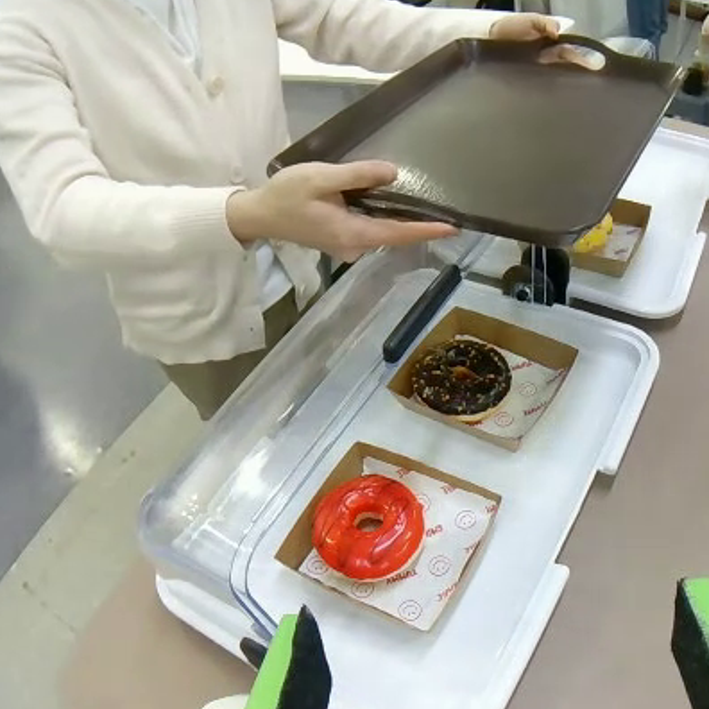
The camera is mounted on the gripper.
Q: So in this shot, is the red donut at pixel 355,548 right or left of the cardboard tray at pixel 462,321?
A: left
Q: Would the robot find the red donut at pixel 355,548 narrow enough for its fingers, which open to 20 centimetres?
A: Yes
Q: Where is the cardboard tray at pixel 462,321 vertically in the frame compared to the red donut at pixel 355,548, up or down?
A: up
